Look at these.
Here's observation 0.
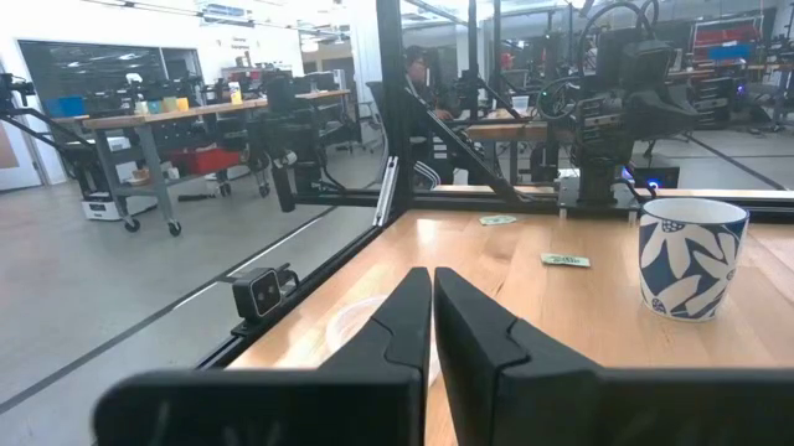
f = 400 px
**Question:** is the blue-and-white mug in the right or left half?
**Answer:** right

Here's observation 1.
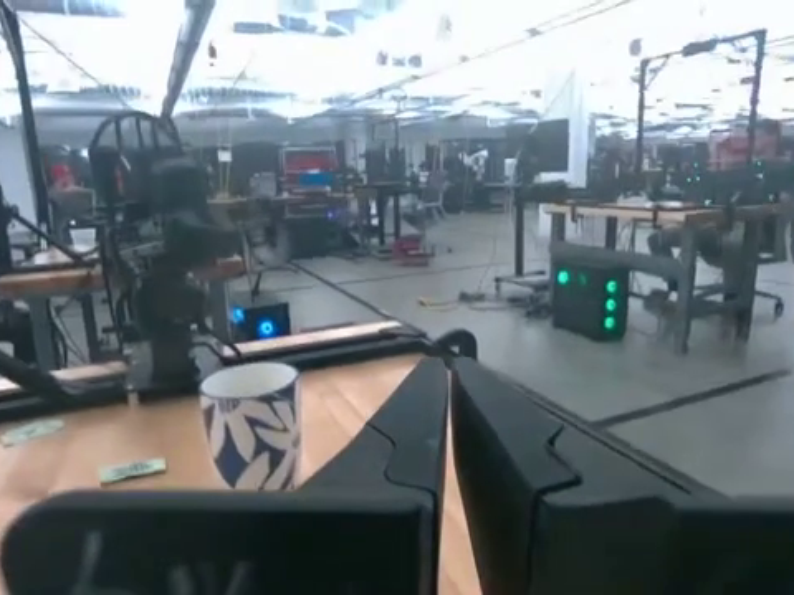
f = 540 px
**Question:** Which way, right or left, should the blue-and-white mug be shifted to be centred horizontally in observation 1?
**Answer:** right

